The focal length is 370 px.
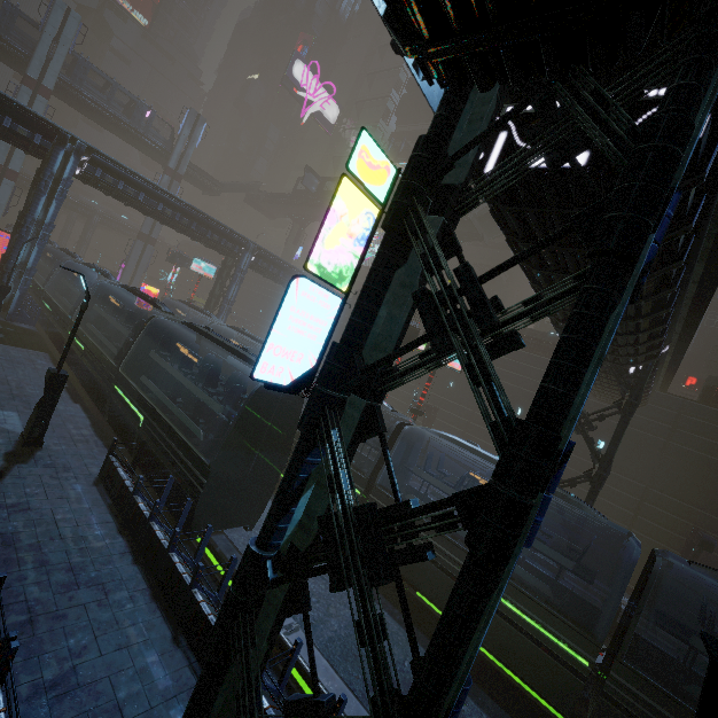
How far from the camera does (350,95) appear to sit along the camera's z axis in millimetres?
75449

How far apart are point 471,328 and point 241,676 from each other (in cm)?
533

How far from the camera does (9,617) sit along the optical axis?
6.44 metres

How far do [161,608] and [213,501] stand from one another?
2.93m

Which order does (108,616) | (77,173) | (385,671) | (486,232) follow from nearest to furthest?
(385,671)
(108,616)
(77,173)
(486,232)

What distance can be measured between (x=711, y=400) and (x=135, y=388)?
31.7 meters

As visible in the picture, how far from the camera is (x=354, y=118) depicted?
72.8m

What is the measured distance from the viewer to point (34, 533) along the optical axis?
27.4 ft

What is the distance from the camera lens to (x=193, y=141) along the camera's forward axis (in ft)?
156

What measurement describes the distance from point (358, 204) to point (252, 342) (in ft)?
158

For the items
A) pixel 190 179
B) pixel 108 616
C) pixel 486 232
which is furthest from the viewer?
pixel 190 179

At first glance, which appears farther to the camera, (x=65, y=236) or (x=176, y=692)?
(x=65, y=236)

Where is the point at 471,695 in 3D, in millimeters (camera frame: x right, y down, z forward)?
(3216, 9602, 10591)

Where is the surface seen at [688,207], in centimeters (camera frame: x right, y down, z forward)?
(521, -241, 584)

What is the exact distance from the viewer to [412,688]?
354cm

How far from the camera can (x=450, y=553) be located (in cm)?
1241

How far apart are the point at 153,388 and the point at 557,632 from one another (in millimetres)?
15014

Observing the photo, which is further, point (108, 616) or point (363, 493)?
point (363, 493)

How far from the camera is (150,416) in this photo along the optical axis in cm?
1273

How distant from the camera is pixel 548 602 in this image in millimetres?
12141

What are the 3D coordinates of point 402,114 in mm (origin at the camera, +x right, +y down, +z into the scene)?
(6939, -39922, 59493)

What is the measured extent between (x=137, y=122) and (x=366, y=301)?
5447 centimetres

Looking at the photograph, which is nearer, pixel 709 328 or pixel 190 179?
pixel 709 328
